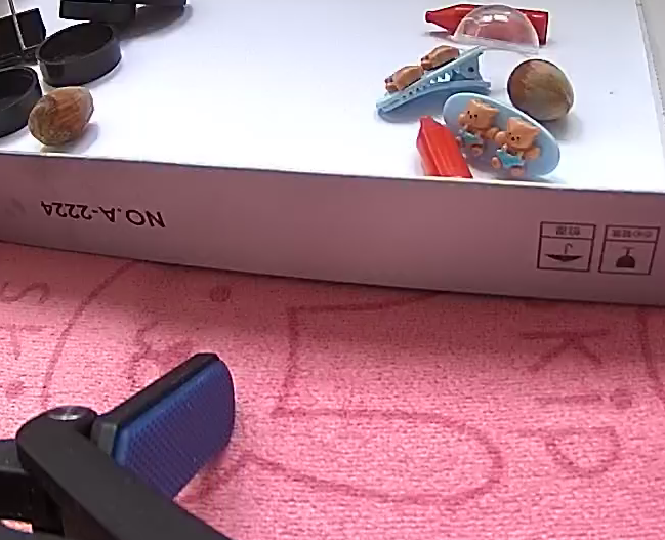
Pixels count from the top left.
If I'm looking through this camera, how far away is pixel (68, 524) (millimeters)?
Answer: 79 mm
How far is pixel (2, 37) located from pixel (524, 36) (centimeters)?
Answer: 21 cm
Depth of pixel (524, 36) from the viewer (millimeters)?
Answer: 249 mm
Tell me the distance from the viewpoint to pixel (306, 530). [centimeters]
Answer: 14 cm
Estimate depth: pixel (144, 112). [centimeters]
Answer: 26 cm
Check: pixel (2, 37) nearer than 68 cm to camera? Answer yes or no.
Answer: yes
